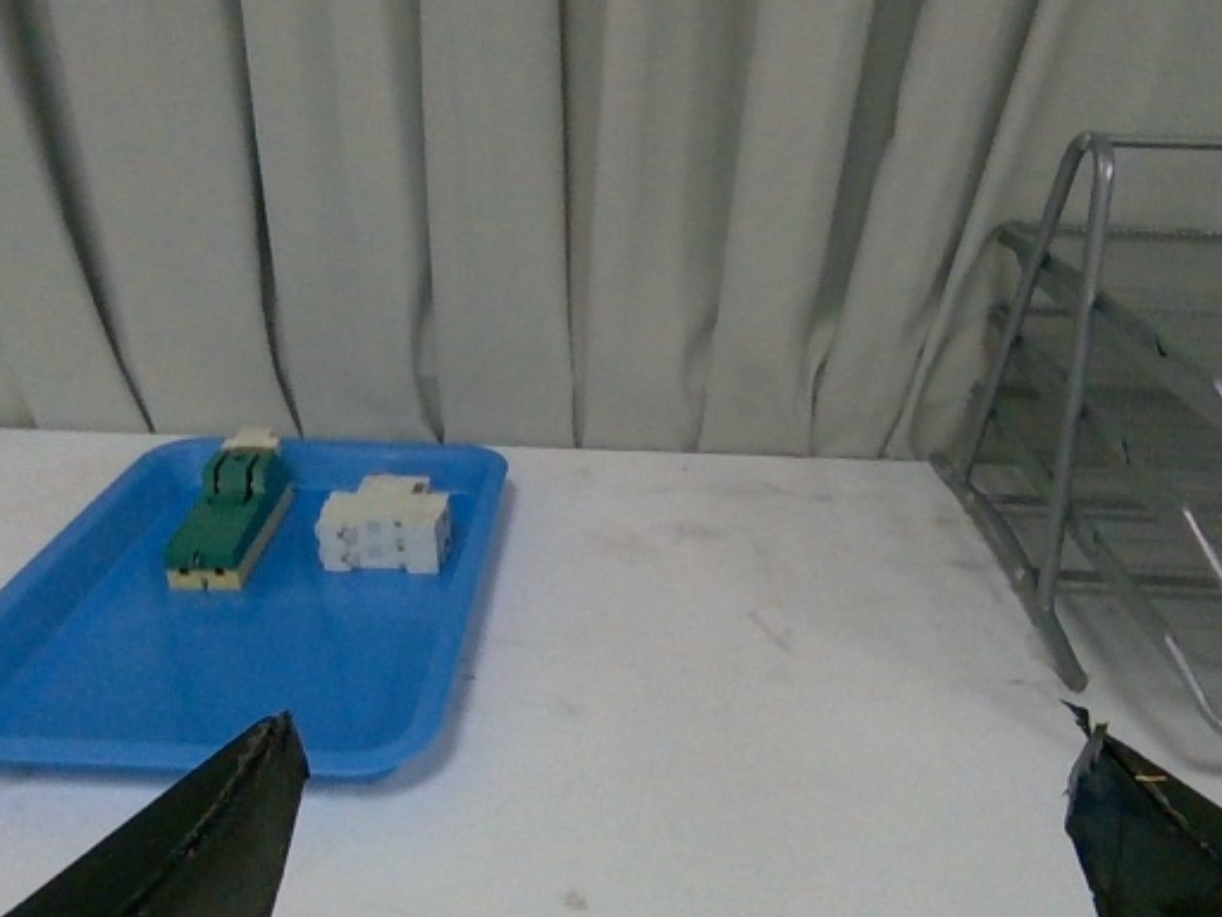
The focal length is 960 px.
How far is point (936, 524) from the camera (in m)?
0.665
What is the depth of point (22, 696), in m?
0.499
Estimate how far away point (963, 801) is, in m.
0.442
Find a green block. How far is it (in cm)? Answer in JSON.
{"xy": [227, 521], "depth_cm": 60.4}
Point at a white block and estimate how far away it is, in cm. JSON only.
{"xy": [387, 526], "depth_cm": 58.9}
